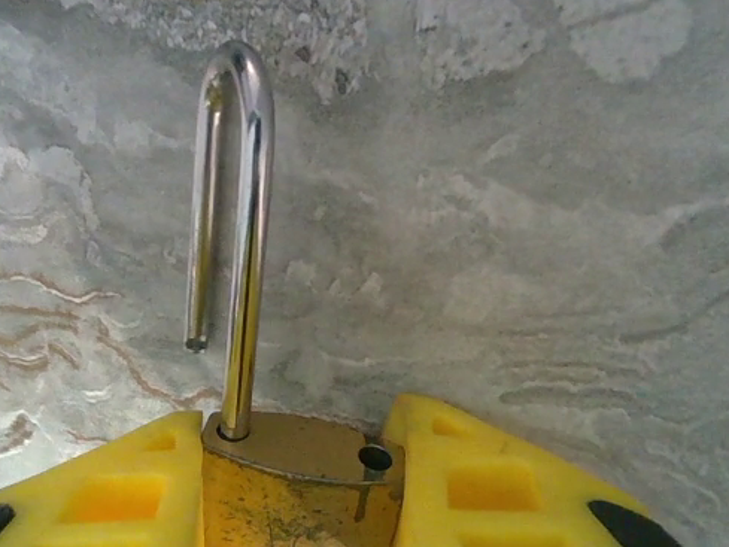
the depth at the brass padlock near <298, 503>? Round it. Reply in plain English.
Maybe 0.07 m.
